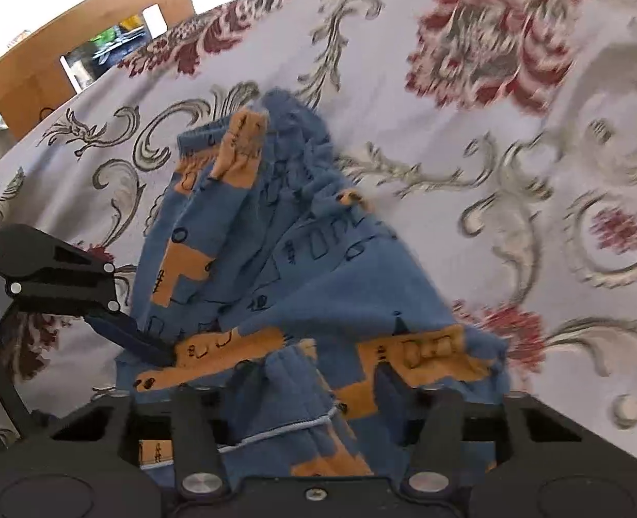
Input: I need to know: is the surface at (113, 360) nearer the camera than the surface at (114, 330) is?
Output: no
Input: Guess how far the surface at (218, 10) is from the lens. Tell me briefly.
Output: Estimated at 33.8 cm.
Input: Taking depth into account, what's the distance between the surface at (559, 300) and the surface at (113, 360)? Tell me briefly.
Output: The distance is about 31.6 cm.
